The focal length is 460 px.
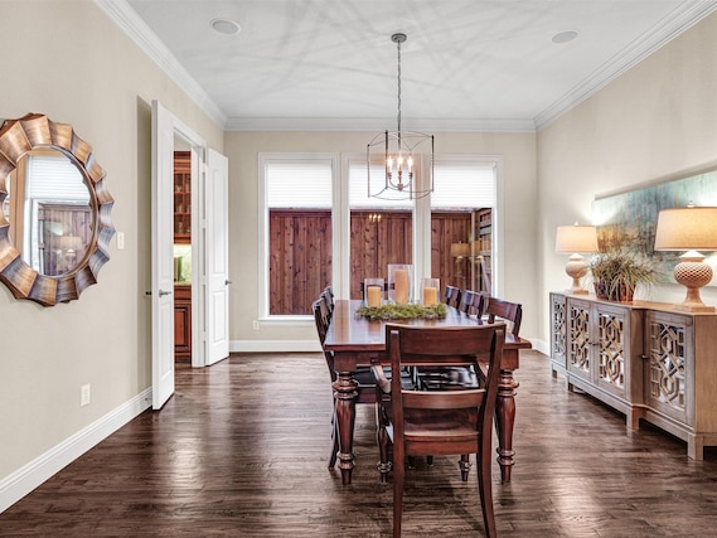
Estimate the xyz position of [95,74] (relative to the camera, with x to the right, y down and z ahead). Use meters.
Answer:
(-1.64, -1.21, 2.88)

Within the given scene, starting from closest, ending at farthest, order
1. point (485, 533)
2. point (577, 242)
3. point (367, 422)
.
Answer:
point (485, 533)
point (367, 422)
point (577, 242)

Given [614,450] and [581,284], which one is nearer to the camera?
[614,450]

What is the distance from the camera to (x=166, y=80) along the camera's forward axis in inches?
157

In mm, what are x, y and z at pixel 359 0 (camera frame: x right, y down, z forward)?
(8, -1783, 3065)

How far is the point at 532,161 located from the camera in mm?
5757

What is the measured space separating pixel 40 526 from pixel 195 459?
0.78 m

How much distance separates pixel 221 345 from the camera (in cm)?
521

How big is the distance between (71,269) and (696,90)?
408 centimetres

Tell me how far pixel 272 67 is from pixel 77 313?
265 cm

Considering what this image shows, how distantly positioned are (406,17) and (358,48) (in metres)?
0.59

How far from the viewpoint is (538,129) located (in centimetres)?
569

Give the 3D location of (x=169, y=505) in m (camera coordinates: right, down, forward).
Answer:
(-0.87, 1.09, 2.13)

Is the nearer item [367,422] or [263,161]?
[367,422]

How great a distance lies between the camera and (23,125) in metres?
2.17

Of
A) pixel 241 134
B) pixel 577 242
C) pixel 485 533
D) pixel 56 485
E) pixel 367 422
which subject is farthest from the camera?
pixel 241 134

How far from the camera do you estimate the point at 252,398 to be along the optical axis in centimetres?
377

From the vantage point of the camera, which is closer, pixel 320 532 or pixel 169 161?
pixel 320 532

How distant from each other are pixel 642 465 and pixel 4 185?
3497mm

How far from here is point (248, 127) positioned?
563 centimetres

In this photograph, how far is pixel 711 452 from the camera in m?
2.69

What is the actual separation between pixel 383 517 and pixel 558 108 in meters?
4.67

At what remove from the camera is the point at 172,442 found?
9.45ft
